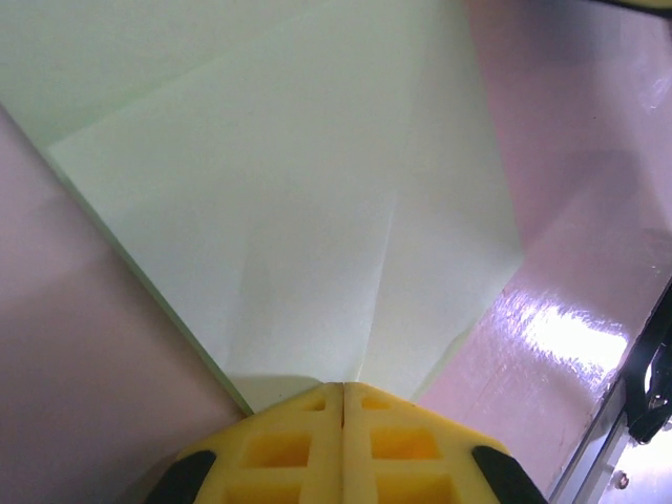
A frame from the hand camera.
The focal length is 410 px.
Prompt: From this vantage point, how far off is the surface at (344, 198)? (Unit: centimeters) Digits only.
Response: 8.8

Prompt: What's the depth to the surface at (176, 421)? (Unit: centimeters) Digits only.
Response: 7.2

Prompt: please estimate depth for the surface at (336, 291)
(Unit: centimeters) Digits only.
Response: 9.0

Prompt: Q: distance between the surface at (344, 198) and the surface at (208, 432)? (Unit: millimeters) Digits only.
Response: 53

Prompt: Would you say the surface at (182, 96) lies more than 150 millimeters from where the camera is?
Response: No

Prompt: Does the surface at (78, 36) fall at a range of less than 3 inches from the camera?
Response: Yes

